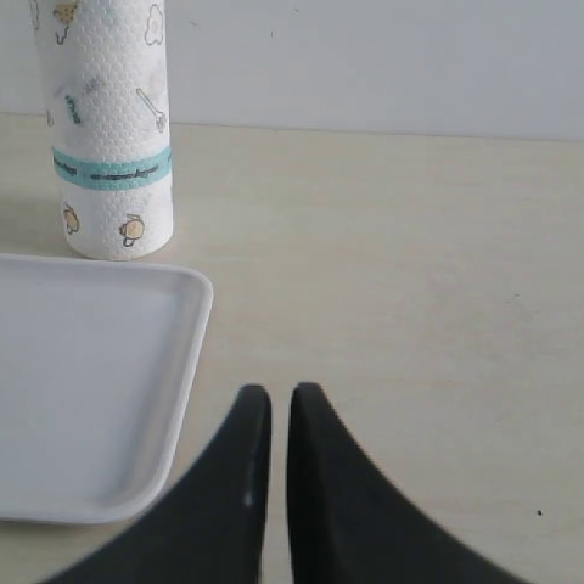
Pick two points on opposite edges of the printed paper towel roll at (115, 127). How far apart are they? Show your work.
Actual size ≈ 7.5 cm
Opposite edges: (52, 131), (168, 125)
Apparent size = √((168 − 52)² + (131 − 125)²) = 116 px
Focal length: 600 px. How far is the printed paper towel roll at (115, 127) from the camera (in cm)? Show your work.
Depth = focal length × actual size ÷ apparent size = 600 × 7.5 ÷ 116 = 38.8 cm
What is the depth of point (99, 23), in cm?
35.5
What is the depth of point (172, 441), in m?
0.313
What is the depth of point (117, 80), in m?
0.377
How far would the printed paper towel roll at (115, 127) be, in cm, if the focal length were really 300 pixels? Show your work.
Depth = focal length × actual size ÷ apparent size = 300 × 7.5 ÷ 116 = 19.4 cm
